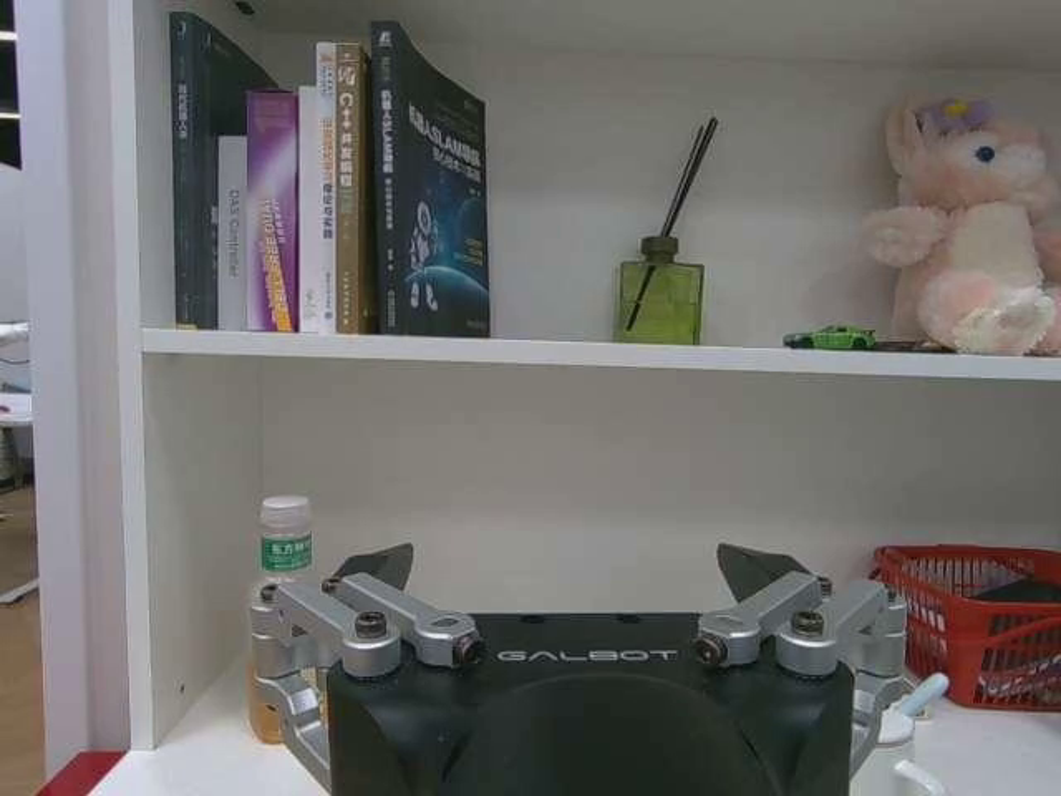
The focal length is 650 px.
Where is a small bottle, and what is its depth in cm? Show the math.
Position in the image: (660, 291)
Endpoints: (619, 287), (702, 293)
Size in the image = sqrt((702 - 619)^2 + (293 - 287)^2) = 83 px
Real size: about 9.0 cm
Depth = focal length * real size / size in the image = 650 * 9.0 / 83 = 70.5 cm
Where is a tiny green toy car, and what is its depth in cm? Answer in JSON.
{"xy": [831, 339], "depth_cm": 60.2}
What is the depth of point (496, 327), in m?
0.651
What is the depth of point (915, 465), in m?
0.775
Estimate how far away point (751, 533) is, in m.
0.751
